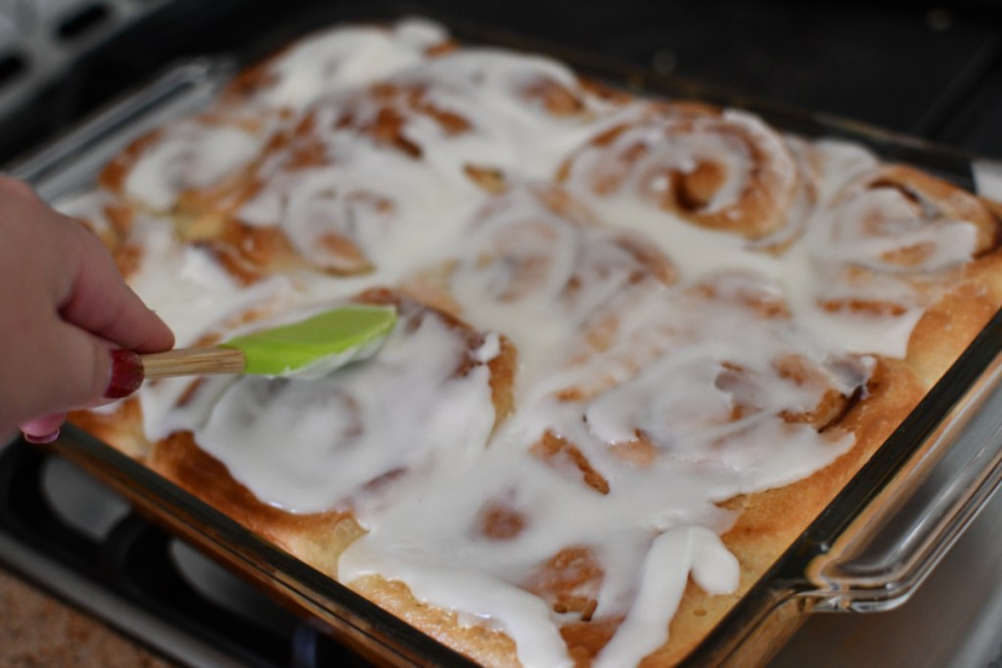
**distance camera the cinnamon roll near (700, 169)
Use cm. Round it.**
It's about 57 cm away.

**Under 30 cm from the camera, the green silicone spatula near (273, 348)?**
No

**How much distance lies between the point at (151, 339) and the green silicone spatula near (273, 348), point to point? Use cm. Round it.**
That's roughly 6 cm.

